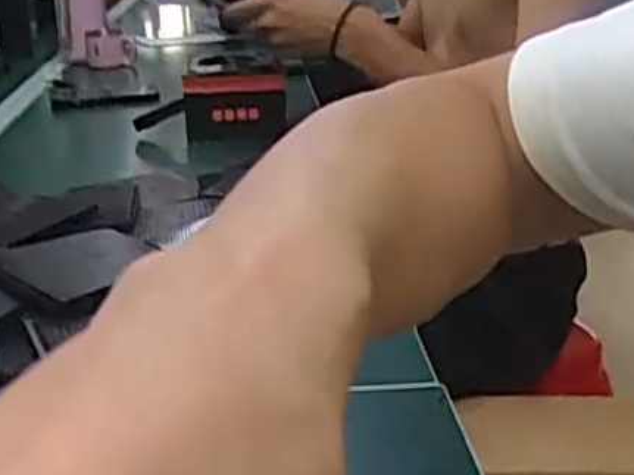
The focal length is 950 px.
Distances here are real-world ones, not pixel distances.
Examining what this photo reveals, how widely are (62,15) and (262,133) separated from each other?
1.583 feet

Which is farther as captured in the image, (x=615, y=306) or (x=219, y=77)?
(x=615, y=306)

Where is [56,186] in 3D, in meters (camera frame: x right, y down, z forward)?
(-0.354, -0.070, 1.276)

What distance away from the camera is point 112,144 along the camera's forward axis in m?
1.229

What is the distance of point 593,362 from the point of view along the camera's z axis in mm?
1289

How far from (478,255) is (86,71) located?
1096 millimetres

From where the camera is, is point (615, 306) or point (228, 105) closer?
point (228, 105)

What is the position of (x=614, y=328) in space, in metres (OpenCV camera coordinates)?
(0.391, 0.120, 1.262)

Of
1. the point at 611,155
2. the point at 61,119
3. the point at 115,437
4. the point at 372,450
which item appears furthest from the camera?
the point at 61,119

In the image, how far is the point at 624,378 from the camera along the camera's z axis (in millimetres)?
1322

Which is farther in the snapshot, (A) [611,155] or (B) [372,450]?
(B) [372,450]

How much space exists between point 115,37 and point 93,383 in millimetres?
1158

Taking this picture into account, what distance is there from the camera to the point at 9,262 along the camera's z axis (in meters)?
0.613

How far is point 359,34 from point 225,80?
0.524 feet

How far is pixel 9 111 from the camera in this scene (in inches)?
46.69

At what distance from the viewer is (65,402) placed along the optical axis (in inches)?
5.66

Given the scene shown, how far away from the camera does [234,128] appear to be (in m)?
0.998

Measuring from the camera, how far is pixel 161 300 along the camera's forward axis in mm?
177

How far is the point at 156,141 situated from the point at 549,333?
0.557 meters

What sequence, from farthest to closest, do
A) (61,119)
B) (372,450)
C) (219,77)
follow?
(61,119)
(219,77)
(372,450)

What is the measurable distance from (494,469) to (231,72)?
19.18 inches

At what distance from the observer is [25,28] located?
1432mm

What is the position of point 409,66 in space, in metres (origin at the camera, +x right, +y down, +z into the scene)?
(0.094, -0.174, 0.972)
